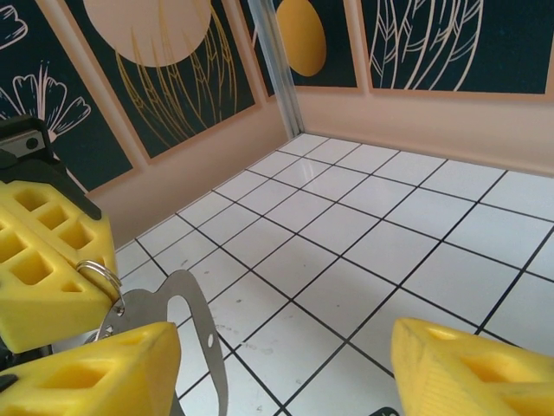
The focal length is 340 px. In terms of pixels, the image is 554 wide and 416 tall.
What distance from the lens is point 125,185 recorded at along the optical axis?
0.753 m

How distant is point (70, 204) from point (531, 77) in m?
0.605

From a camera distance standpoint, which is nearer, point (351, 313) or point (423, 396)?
point (423, 396)

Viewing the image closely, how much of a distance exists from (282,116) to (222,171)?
0.234 meters

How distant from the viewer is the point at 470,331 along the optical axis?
14.10 inches

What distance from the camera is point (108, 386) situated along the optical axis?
61mm

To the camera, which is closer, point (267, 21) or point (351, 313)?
point (351, 313)

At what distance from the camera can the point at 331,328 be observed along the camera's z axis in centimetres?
41.1

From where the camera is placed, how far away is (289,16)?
0.787 metres

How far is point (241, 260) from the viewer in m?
0.564

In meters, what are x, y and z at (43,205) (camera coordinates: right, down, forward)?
(-0.093, -0.002, 0.135)

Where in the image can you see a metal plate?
(209, 347)

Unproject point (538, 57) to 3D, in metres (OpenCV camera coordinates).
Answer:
(0.365, -0.214, 0.472)

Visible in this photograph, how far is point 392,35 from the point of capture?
62.0 cm

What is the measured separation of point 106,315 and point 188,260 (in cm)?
49.3

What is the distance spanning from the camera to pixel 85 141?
26.93 inches

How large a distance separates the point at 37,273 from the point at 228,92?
2.582 feet

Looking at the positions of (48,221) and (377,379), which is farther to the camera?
(377,379)
